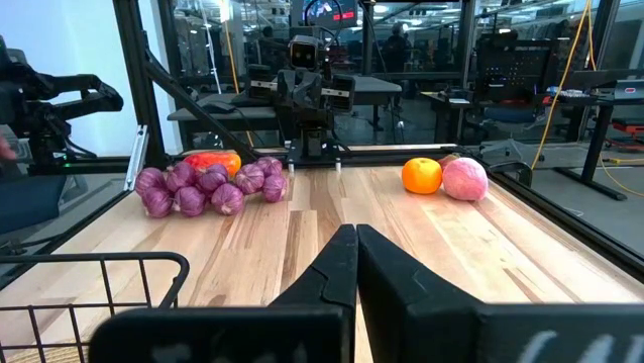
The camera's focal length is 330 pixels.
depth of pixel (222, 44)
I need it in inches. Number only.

138.0

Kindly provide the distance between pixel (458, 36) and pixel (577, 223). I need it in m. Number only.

3.560

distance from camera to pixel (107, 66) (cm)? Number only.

274.9

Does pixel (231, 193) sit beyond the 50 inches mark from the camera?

No.

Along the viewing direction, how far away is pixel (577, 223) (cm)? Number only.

46.3

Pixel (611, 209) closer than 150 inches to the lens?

Yes.

